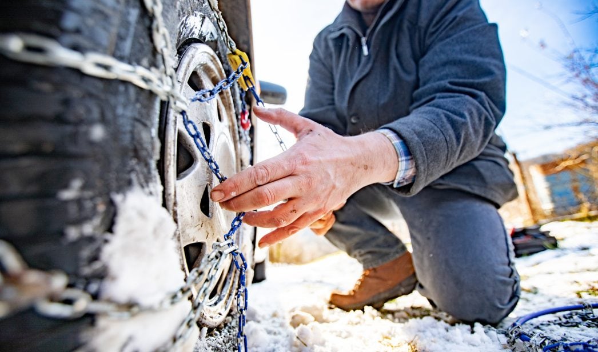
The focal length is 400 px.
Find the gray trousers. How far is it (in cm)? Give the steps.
Location: (439, 247)
Endpoints: (346, 204), (519, 288)
Apparent size = sqrt((519 - 346)**2 + (288 - 204)**2) = 192 px
True size ~ 43.5 cm
Depth = focal length * true size / apparent size = 400 * 43.5 / 192 = 90.6 cm
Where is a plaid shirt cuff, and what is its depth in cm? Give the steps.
Location: (403, 159)
Endpoints: (391, 130), (407, 184)
Apparent size = sqrt((407 - 391)**2 + (184 - 130)**2) = 56 px
True size ~ 10.2 cm
Depth = focal length * true size / apparent size = 400 * 10.2 / 56 = 72.9 cm
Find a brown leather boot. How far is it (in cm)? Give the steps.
Location: (379, 285)
Endpoints: (336, 306), (413, 268)
Apparent size = sqrt((413 - 336)**2 + (306 - 268)**2) = 86 px
True size ~ 21.1 cm
Depth = focal length * true size / apparent size = 400 * 21.1 / 86 = 98.1 cm
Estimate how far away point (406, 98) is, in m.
0.967
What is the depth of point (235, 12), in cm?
77.0
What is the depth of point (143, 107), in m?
0.386
